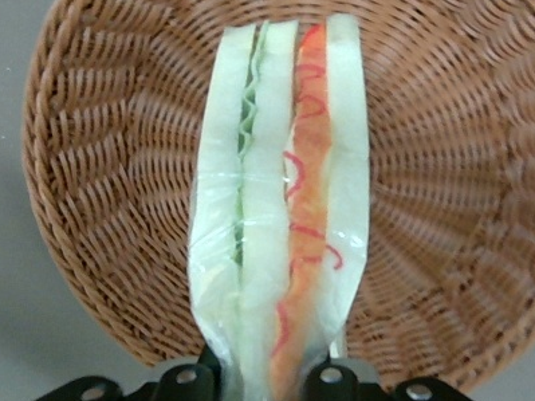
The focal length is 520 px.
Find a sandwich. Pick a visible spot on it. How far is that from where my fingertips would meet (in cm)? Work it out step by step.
Where the fingertips would meet: pixel (274, 334), depth: about 16.3 cm
Sandwich: pixel (279, 256), depth: about 13.4 cm
Forward = object depth - fingertip depth = 13.4 - 16.3 = -2.9 cm
Right of the fingertips: about 0.3 cm
Down from the fingertips: about -3.0 cm
Straight-line distance = sqrt(forward^2 + right^2 + down^2) = sqrt((-2.9)^2 + 0.3^2 + (-3.0)^2) = 4.2 cm
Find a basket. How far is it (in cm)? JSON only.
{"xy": [484, 107], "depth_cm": 28.0}
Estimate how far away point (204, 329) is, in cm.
13.0
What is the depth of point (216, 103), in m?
0.161
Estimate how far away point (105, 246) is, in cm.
29.8
